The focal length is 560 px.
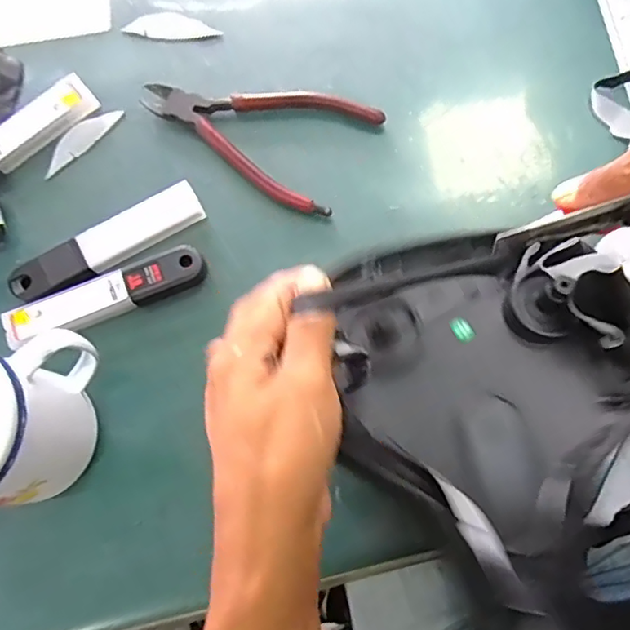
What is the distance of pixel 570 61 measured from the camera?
1.241ft

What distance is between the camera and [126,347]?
14.67 inches

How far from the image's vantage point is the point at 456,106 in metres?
0.383

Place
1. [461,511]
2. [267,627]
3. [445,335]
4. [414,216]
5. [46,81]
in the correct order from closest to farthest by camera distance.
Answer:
1. [267,627]
2. [461,511]
3. [445,335]
4. [414,216]
5. [46,81]

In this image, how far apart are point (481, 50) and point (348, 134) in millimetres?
111

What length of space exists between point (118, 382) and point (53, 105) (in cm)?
19.7

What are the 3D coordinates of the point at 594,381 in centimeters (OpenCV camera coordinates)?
(14.0, 3.3, 26.3)

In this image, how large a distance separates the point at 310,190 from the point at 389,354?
0.147 meters

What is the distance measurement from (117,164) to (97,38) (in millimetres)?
101

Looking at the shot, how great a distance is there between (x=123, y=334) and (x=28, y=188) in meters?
0.128

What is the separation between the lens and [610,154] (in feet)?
1.169

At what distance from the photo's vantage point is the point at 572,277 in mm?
264

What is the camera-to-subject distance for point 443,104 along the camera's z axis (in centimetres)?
38.3

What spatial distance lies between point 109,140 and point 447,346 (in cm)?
28.1

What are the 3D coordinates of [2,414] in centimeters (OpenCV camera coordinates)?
(-14.6, 4.8, 27.9)

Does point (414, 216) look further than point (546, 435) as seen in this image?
Yes

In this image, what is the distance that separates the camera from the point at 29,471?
1.020 feet

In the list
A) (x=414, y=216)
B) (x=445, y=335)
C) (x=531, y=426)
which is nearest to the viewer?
(x=531, y=426)

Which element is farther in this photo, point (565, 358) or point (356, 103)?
point (356, 103)

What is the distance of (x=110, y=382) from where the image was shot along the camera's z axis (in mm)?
367

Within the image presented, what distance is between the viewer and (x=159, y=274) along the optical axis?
1.203 feet

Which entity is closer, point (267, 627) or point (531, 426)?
point (267, 627)

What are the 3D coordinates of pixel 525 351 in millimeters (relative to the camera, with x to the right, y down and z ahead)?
(110, 19, 279)
